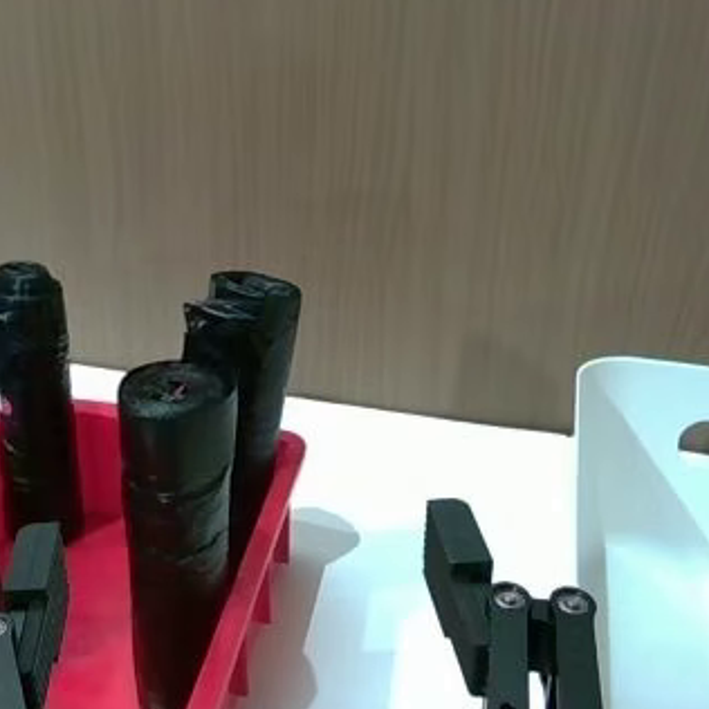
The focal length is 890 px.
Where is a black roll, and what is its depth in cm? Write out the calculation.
Pixel: (176, 404)
Edge pixels: (129, 545), (227, 545)
Size in pixels = 227 − 129 = 98 px
Physical size ≈ 3.9 cm
Depth = focal length × physical size ÷ size in pixels = 890 × 3.9 ÷ 98 = 35.4 cm
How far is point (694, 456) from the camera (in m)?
0.461
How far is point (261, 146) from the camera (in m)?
0.602
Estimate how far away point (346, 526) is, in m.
0.520
